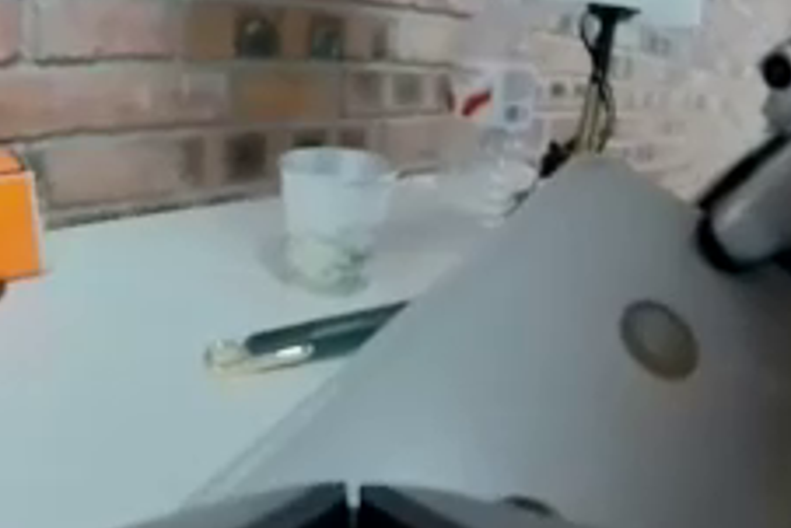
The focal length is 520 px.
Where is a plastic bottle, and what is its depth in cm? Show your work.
Pixel: (495, 82)
Opposite edges: (452, 90), (536, 97)
Apparent size = sqrt((536 - 452)^2 + (97 - 90)^2) = 84 px
True size ≈ 6.7 cm
Distance from the camera = focal length * true size / apparent size = 520 * 6.7 / 84 = 41.5 cm
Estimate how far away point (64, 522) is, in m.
0.166
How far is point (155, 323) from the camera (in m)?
0.296
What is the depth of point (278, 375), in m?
0.259
